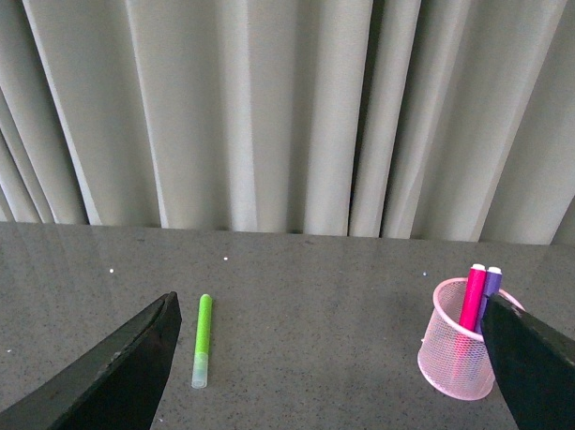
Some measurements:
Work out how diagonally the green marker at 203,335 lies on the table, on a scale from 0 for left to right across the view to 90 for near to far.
Approximately 83°.
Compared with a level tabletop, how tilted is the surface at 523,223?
Approximately 86°.
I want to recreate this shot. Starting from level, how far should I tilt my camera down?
Approximately 28°.
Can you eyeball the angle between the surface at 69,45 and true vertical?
Approximately 4°.
